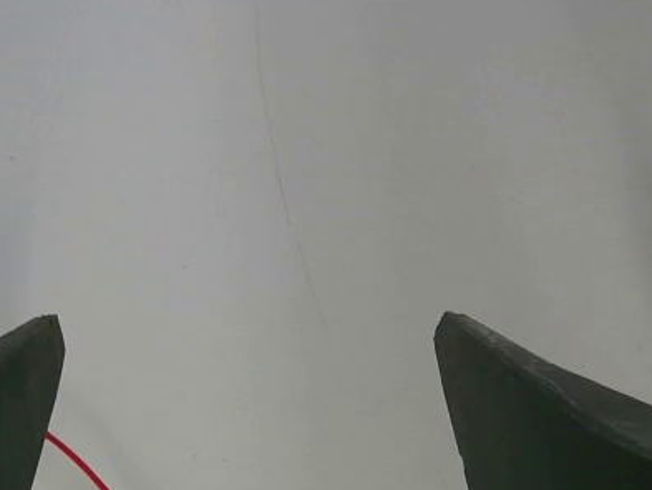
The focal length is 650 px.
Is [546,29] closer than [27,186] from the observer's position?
No

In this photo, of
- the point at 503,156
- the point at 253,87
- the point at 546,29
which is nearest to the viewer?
the point at 253,87

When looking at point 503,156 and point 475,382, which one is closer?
point 475,382

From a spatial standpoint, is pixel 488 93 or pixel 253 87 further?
pixel 488 93

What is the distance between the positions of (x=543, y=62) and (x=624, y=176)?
11.7cm

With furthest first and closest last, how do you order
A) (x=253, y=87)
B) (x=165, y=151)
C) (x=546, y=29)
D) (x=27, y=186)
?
(x=546, y=29) → (x=253, y=87) → (x=165, y=151) → (x=27, y=186)

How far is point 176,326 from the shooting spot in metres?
0.379

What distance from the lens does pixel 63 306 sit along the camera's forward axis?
1.180 feet

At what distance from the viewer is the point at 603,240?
1.703 feet

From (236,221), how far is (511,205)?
214mm

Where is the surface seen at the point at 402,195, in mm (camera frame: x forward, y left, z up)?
(471, -53, 36)

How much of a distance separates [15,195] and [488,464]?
33.9 cm

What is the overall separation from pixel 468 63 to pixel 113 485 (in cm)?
41.3

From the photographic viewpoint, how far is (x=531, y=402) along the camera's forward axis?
0.335ft

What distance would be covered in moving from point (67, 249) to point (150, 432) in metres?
0.118

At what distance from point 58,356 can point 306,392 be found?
263 millimetres

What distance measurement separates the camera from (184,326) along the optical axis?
1.250 ft

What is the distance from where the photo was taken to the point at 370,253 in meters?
0.444

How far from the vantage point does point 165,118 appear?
0.427 metres

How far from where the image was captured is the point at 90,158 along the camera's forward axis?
1.307 ft

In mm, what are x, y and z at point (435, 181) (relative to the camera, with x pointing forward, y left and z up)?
(485, -79, 46)

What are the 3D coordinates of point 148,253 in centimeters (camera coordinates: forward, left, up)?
(38.9, 10.9, -0.5)

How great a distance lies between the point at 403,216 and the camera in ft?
1.524
